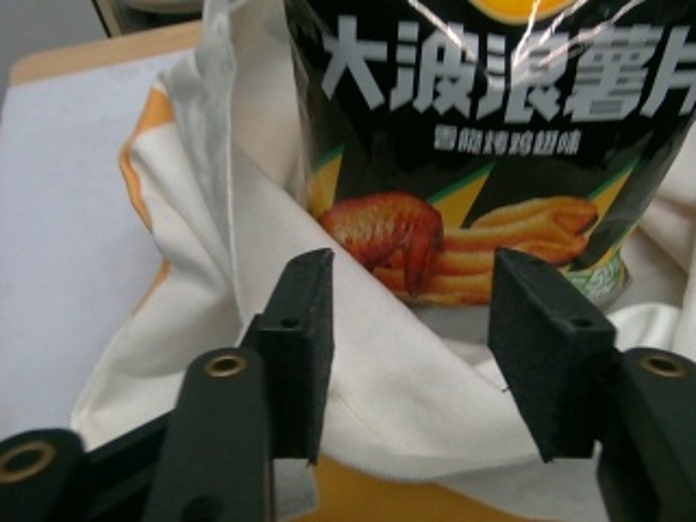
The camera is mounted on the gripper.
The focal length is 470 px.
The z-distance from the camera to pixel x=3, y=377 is 0.204 m.
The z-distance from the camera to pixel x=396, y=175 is 0.146 m.
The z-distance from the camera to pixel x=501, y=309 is 0.095 m.
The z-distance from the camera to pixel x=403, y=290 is 0.177 m.
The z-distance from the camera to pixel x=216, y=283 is 0.182 m.
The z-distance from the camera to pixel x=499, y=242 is 0.156 m.
